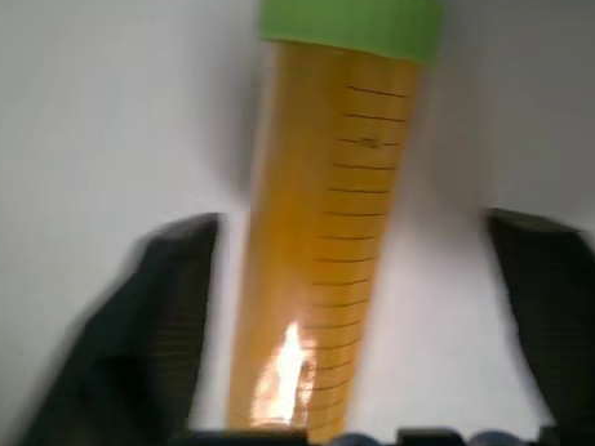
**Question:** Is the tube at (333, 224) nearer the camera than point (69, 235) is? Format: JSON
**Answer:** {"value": true}

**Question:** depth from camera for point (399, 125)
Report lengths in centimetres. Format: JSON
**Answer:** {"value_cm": 9.5}

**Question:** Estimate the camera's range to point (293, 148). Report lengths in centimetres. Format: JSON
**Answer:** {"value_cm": 9.1}

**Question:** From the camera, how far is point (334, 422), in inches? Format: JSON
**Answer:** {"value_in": 4.4}

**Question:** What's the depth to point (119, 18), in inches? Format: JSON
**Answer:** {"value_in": 4.8}

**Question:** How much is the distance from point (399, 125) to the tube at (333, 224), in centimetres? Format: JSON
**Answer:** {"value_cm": 2.2}

